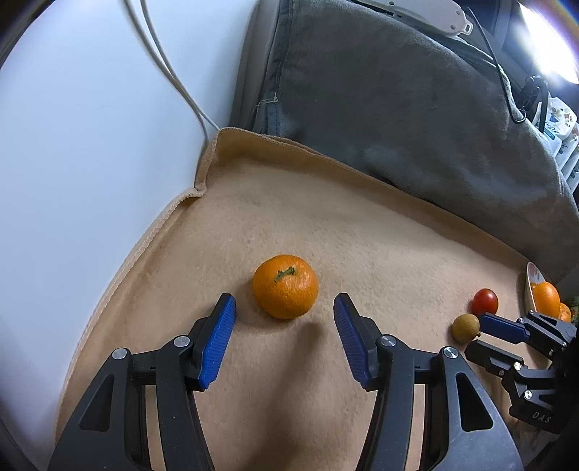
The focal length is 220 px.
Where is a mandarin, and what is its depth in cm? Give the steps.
Pixel: (285, 286)
Edges: (255, 302), (315, 272)
Size in the image = sqrt((315 - 255)^2 + (302 - 272)^2) = 67 px
True size: about 3.7 cm
Distance from the camera = focal length * true size / size in the image = 220 * 3.7 / 67 = 12.1 cm
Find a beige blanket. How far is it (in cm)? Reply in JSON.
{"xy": [380, 236], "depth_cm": 18.5}
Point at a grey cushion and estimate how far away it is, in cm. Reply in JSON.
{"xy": [398, 108], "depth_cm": 16.5}
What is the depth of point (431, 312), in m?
0.147
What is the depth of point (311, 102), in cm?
18.3
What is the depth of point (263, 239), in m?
0.158
